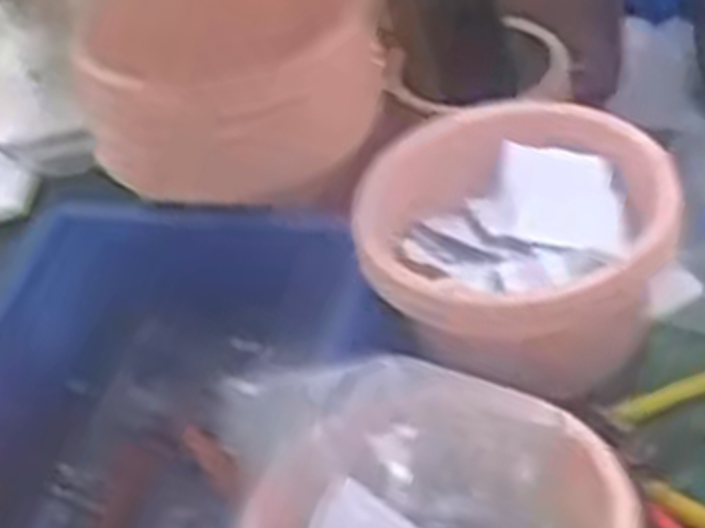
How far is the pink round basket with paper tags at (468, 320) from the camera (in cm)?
79.0
